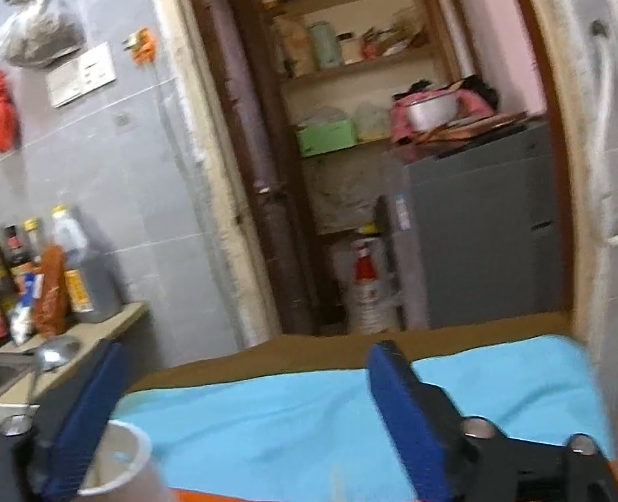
Question: distance camera pixel 242,293
Answer: about 78.9 cm

Question: is pixel 122,264 closer than 40 cm to the camera
Yes or no?
Answer: no

Question: Which is closer to where the photo was taken from, pixel 274,203 or pixel 139,448?
Answer: pixel 139,448

